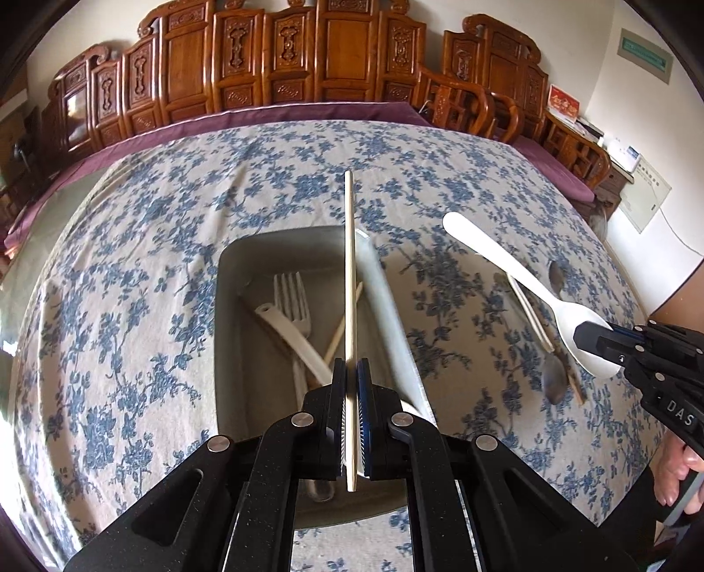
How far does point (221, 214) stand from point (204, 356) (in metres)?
0.18

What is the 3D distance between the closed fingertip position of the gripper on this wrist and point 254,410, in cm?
10.1

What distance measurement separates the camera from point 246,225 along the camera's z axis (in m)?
0.29

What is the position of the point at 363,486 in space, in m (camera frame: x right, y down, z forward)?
(0.009, 0.133, 0.159)

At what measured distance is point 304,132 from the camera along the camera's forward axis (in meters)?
0.45

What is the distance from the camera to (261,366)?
0.20 m

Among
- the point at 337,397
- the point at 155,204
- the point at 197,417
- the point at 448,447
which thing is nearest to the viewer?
the point at 448,447

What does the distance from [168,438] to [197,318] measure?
112 mm

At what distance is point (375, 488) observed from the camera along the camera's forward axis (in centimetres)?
15.9

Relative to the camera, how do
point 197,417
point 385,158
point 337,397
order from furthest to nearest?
point 385,158
point 197,417
point 337,397

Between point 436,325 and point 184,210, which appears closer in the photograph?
point 436,325

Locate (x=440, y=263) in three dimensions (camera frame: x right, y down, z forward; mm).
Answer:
(97, -40, 283)

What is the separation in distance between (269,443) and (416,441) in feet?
0.14

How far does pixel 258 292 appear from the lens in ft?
0.77

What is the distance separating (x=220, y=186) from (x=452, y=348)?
363mm

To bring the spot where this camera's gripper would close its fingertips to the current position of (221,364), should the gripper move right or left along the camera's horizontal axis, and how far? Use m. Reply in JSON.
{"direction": "left", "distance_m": 0.083}

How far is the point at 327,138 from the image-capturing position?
44.1 centimetres

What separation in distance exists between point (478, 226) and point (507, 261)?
0.720ft

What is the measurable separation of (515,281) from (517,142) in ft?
3.58

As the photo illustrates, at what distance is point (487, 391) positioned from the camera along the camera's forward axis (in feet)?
0.68

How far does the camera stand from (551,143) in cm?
101.1

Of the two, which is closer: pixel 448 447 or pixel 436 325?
pixel 448 447

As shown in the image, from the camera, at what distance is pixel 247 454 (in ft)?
0.23

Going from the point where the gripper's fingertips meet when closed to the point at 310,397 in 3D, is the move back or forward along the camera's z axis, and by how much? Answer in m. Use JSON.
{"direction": "back", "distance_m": 0.035}

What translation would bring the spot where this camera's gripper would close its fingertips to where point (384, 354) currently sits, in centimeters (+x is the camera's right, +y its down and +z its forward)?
(2.7, 1.0, 8.7)

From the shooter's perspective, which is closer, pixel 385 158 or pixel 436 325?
pixel 436 325

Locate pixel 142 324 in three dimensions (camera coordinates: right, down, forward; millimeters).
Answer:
(-206, 24, 207)
